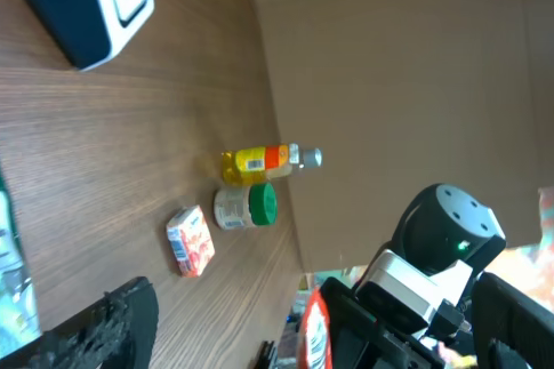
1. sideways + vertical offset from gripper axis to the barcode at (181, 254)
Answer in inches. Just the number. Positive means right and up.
[-6.3, -8.5]
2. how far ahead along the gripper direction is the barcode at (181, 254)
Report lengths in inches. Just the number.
10.9
